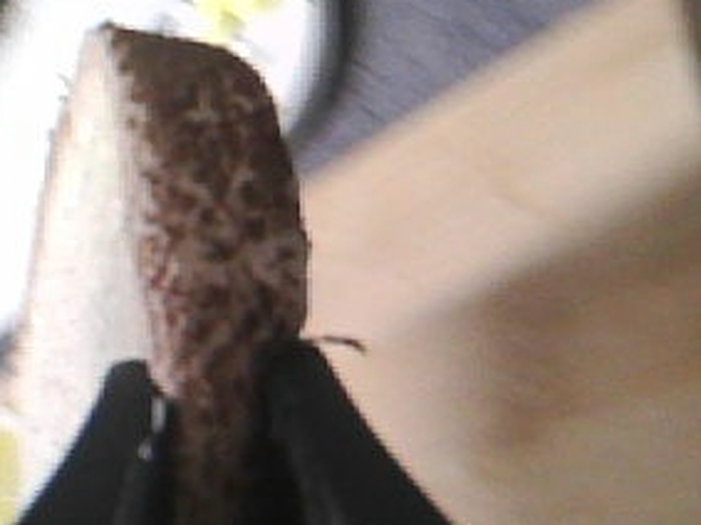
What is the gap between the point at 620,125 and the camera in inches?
10.50

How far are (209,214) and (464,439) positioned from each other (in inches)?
6.92

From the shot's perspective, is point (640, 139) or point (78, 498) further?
point (640, 139)

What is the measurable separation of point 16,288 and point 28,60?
13.6cm

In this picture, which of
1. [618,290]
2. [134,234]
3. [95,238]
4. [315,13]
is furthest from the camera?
[315,13]

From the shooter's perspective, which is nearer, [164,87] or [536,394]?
[164,87]

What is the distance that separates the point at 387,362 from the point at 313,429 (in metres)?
0.205

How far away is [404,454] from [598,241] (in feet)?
0.220

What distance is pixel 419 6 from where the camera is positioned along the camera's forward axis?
0.364 meters

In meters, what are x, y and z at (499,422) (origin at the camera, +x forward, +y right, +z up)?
(0.270, 0.031, -0.033)

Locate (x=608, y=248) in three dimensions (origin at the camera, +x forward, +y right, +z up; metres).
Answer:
(0.261, 0.052, 0.003)

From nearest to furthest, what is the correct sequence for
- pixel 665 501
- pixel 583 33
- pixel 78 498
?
pixel 78 498 → pixel 665 501 → pixel 583 33

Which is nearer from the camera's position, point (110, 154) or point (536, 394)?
point (110, 154)

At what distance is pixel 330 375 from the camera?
10.7cm

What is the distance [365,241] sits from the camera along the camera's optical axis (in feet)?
1.054

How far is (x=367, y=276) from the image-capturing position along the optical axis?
316 millimetres

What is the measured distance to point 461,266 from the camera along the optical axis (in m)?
0.291

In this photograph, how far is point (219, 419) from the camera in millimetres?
100

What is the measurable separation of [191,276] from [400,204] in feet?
0.691

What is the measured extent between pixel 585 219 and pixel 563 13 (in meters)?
0.072

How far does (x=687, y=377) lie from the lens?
0.239 m

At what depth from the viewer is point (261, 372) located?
0.108m

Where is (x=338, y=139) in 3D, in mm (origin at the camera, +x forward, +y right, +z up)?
(374, -4, 37)
